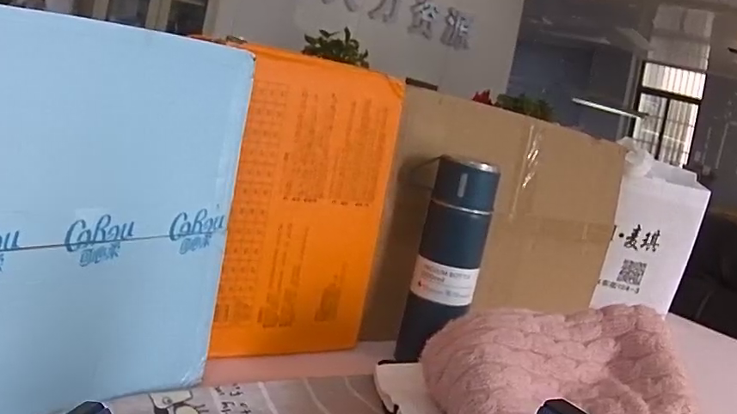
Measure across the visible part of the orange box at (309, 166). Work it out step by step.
Physical size ≈ 28.6 cm
Edges: (297, 354), (317, 57)
Apparent size = √((317 - 297)² + (354 - 57)²) = 298 px
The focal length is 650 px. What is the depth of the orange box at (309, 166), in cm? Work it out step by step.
Distance from the camera = focal length · physical size / apparent size = 650 · 28.6 / 298 = 62.4 cm
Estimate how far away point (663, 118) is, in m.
6.010
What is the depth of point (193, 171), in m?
0.450
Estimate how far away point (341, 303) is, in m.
0.648
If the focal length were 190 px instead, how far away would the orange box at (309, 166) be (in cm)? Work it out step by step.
Distance from the camera = focal length · physical size / apparent size = 190 · 28.6 / 298 = 18.2 cm
